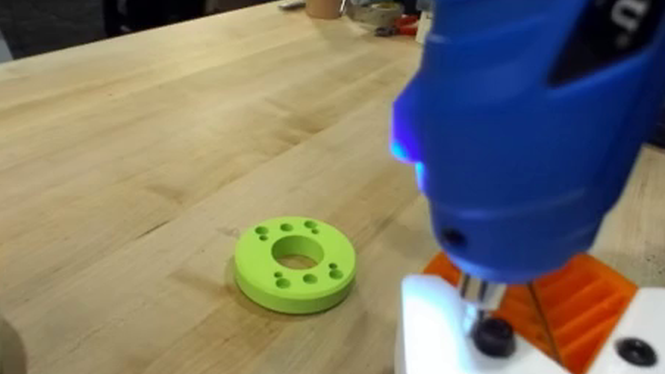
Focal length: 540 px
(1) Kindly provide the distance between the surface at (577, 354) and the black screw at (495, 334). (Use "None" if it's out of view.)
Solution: It's about 2.2 cm.
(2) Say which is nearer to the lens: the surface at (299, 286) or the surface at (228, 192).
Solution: The nearer one is the surface at (299, 286).
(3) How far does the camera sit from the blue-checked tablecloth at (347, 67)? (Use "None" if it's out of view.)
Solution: None
